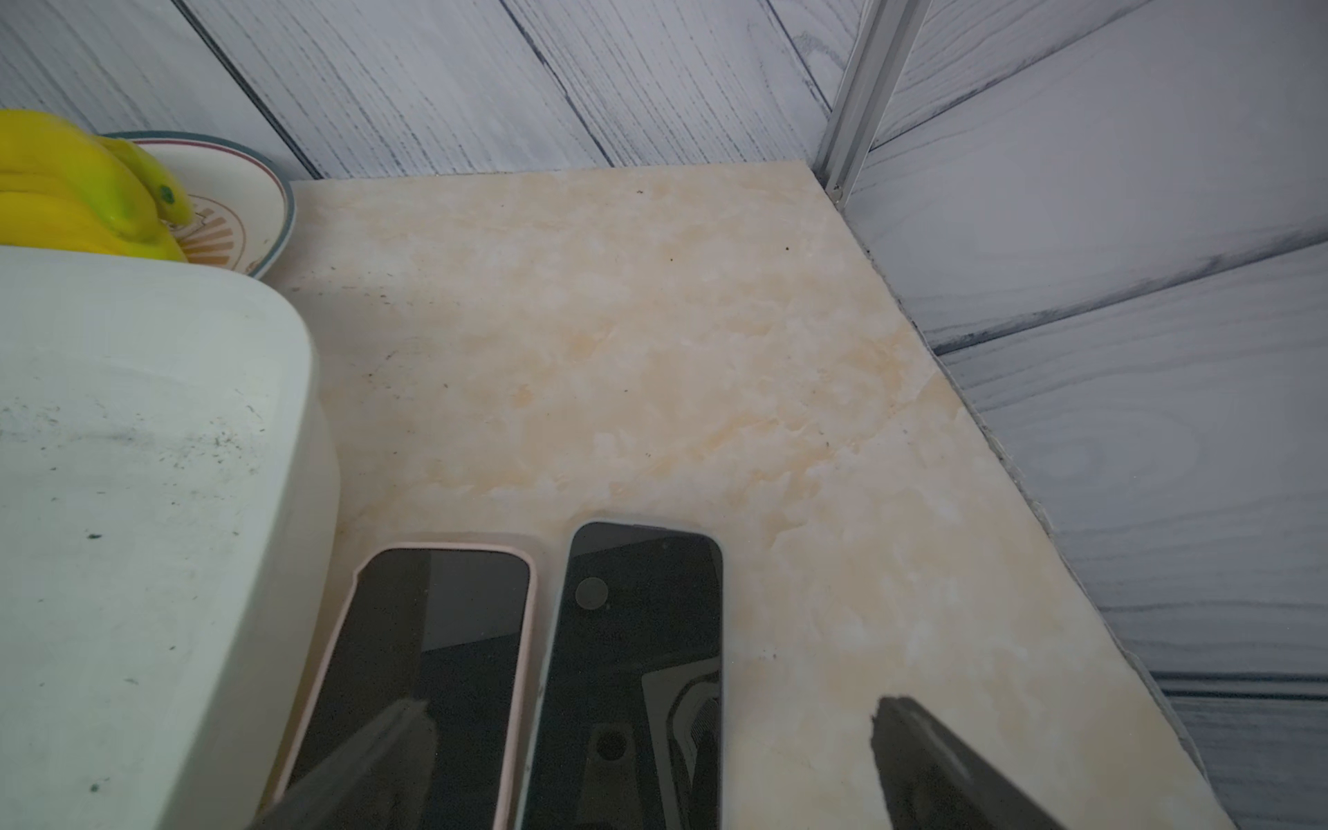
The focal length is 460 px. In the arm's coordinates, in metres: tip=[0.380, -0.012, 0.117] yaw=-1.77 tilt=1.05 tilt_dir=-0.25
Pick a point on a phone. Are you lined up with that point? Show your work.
Phone: at (624, 762)
Where the gripper would land if lowered straight down: (637, 729)
Error right in the image ≈ -0.004 m
Error up in the image ≈ -0.009 m
Image right, in the arm's axes = (cos(yaw), sin(yaw)) = (cos(-1.77), sin(-1.77)) = (-0.198, -0.980)
Image up, in the arm's axes = (-sin(yaw), cos(yaw)) = (0.980, -0.198)
Move = error right * image right + error up * image up = -0.004 * (-0.198, -0.980) + (-0.009) * (0.980, -0.198) = (-0.008, 0.006) m
Target = tip + move = (0.380, -0.012) + (-0.008, 0.006) = (0.372, -0.006) m
Length of the move = sqrt((-0.008)^2 + 0.006^2) = 0.010 m
Lined up (within 0.02 m)? 0.010 < 0.02, so yes
